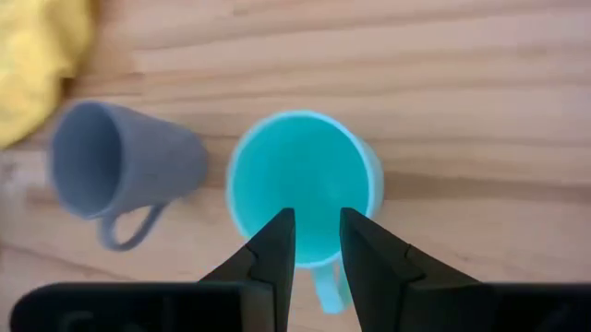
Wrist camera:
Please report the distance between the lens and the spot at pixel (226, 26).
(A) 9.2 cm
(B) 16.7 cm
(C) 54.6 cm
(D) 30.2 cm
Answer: D
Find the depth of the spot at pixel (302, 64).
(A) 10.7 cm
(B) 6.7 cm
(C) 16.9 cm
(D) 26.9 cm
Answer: D
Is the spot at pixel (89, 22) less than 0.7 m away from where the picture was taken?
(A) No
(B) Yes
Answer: B
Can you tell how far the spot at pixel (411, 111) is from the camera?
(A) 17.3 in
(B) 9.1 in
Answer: B
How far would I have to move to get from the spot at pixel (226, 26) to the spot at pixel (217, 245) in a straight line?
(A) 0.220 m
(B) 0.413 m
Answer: A
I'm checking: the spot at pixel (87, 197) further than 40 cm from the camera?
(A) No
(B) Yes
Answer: A
